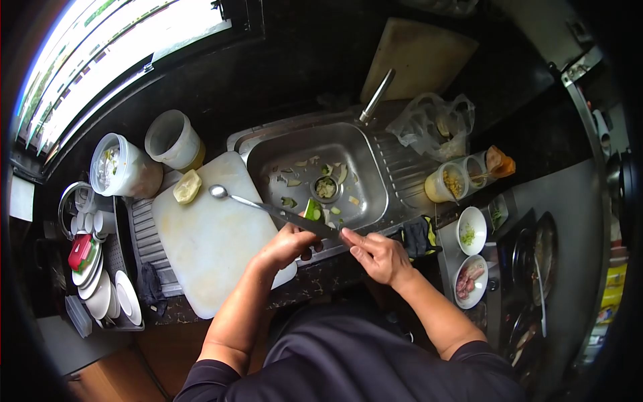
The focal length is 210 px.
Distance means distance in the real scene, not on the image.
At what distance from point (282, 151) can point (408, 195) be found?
19.05 inches

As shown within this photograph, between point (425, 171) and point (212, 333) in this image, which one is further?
point (425, 171)

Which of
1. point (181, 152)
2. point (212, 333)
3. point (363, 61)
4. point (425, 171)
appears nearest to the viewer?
point (212, 333)

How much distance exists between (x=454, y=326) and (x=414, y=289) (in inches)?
5.06

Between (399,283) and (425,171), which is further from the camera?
(425,171)

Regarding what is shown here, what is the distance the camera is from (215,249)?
1.603 ft

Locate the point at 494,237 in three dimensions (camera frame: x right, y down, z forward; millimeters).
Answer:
(563, 121, 486)

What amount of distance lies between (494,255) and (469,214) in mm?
170

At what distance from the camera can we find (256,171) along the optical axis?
730 millimetres

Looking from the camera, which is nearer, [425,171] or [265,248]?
[265,248]

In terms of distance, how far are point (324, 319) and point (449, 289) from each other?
452mm

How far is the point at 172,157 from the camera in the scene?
405 millimetres

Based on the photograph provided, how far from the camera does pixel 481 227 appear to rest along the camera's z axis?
0.545 m

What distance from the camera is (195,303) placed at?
0.444m

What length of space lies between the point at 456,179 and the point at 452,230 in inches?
6.67

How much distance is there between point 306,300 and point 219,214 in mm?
335

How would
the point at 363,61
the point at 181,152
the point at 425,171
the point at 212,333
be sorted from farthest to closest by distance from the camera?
the point at 425,171
the point at 363,61
the point at 181,152
the point at 212,333

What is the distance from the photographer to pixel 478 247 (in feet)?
1.735

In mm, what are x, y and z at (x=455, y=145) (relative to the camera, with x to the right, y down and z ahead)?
(447, -183, 569)

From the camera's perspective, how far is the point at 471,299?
0.485 metres

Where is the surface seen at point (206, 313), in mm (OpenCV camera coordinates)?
(-321, 315, 441)

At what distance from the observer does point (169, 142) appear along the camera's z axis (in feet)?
1.579

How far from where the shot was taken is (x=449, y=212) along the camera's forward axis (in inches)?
24.39
